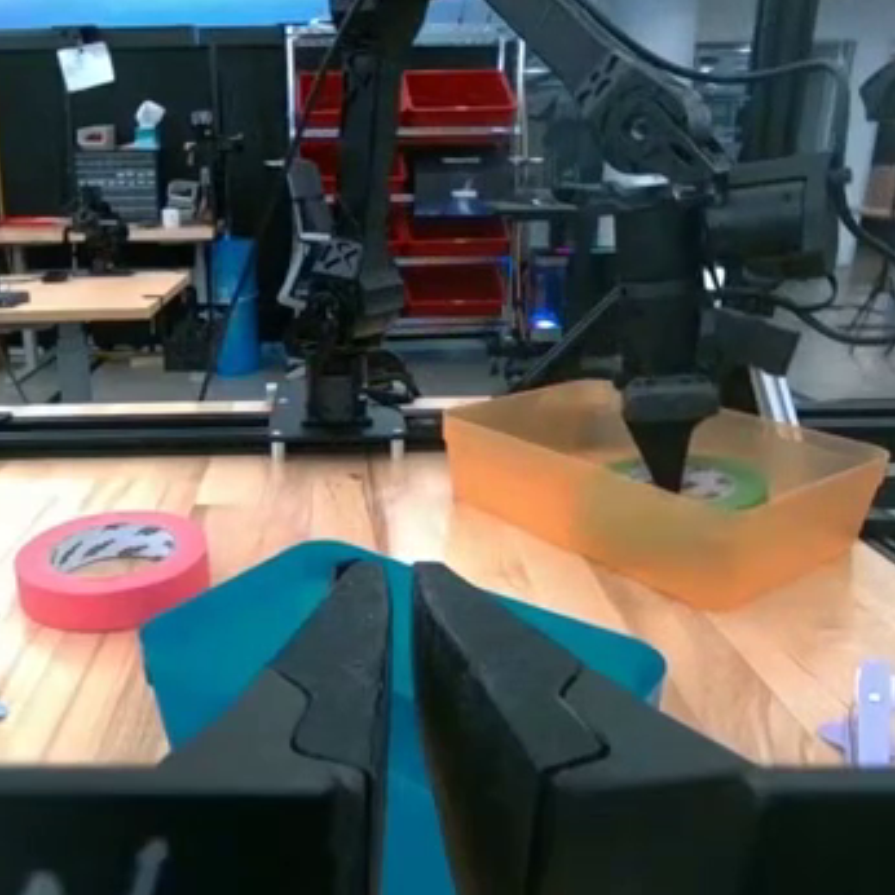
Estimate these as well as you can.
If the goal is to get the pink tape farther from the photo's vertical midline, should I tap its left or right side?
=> right
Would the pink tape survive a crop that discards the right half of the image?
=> yes
